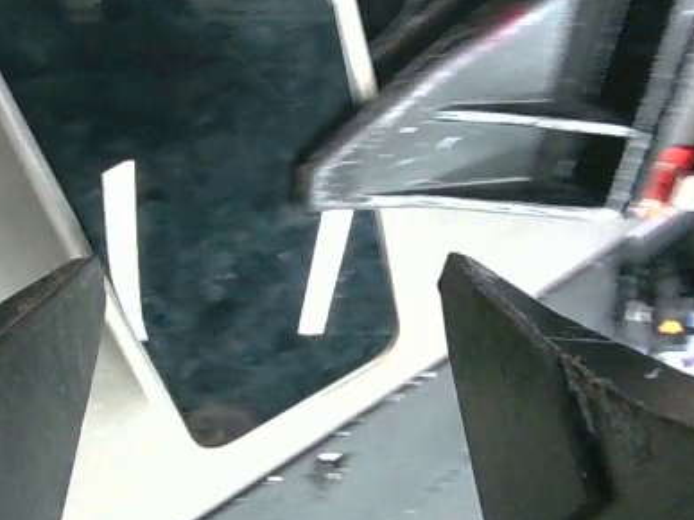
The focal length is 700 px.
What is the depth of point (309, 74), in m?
0.15
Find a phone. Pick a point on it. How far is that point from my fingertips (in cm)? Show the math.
Where the fingertips would meet: at (270, 274), depth ≈ 14.9 cm
Phone: at (162, 31), depth ≈ 13.5 cm
Ahead = object depth - fingertip depth = 13.5 - 14.9 = -1.4 cm
Right of the fingertips ≈ -2.1 cm
Down from the fingertips ≈ -4.9 cm
Distance = √(ahead² + right² + down²) = √((-1.4)² + (-2.1)² + (-4.9)²) = 5.5 cm
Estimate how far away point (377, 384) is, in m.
0.30
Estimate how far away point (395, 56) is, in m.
0.17
